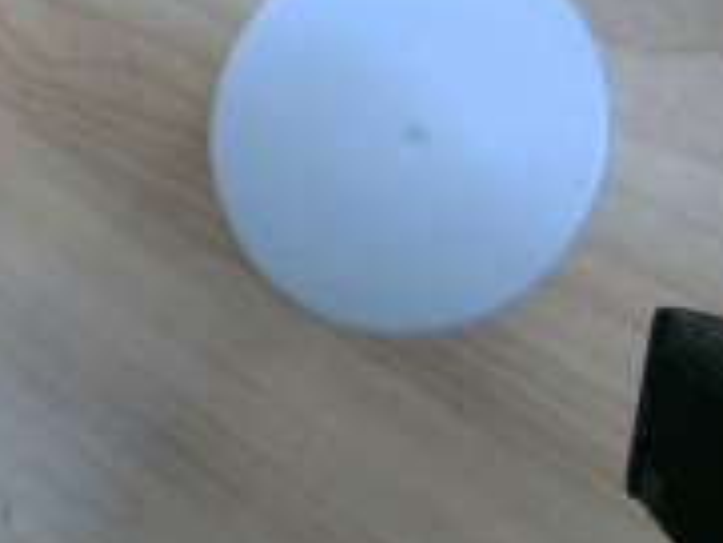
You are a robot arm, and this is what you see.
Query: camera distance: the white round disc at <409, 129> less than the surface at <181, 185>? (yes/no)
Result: yes
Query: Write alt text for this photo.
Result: A blurry close-up of a white disc on a light wooden surface, with a black shape at the lower right.
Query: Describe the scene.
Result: A pale, round object with a small mark near its center lies on a light wood-grain surface. Its top edge is cut off by the frame. A dark, angular shape, probably part of the gripper, shows at the lower right, and the image is somewhat blurry.
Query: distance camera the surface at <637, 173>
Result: Around 150mm.
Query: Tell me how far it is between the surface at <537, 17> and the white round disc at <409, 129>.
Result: About 16mm.
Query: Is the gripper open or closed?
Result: Can't tell for sure; only one dark part is visible.
